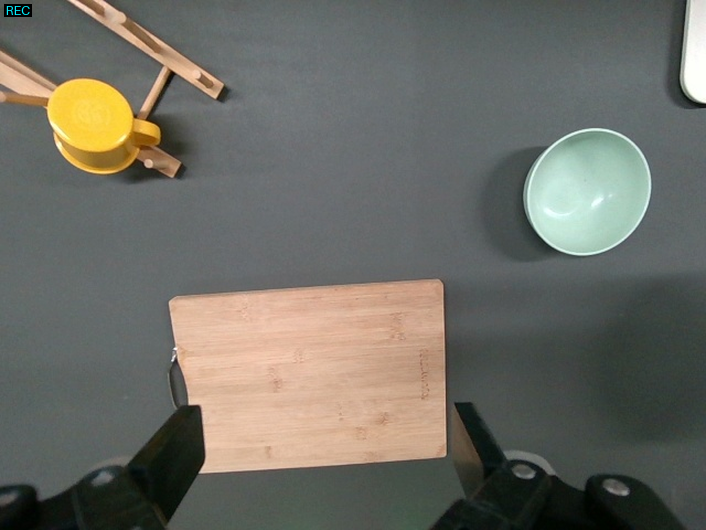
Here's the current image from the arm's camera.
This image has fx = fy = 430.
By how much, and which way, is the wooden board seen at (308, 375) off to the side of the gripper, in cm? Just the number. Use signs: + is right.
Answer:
-5.0
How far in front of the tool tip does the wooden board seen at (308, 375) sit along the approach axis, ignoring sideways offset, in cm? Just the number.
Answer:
36.0
